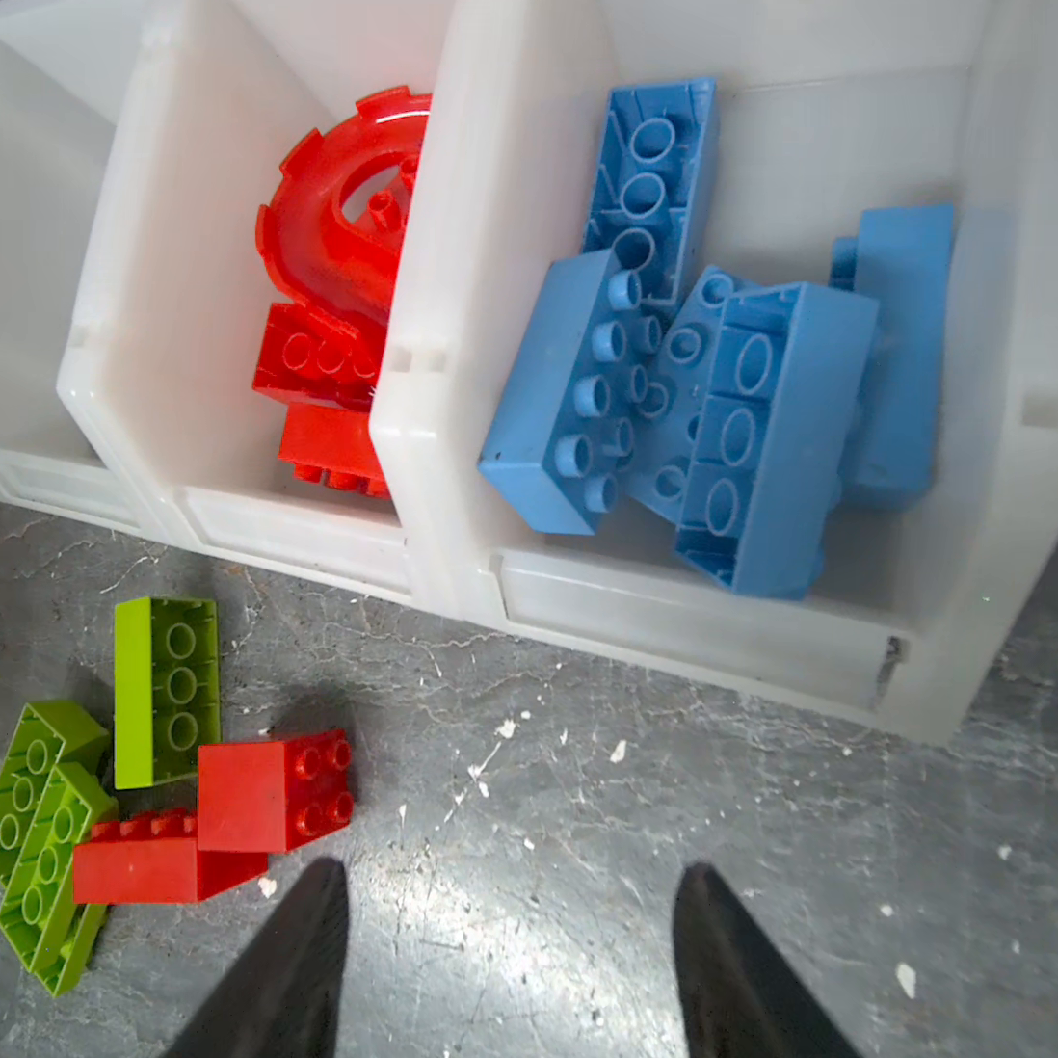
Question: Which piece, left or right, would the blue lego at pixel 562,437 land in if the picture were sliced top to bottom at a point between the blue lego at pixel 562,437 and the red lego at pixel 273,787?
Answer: right

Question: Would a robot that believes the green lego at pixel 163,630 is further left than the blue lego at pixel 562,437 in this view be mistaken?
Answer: no

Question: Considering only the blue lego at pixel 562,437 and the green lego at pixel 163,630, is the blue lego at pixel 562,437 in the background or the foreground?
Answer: the foreground

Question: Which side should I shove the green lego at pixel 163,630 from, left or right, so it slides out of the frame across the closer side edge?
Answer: right

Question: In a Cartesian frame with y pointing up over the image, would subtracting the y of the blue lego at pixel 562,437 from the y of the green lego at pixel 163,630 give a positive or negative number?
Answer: negative

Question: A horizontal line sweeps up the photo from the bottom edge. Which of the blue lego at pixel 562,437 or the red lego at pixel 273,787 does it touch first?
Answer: the red lego

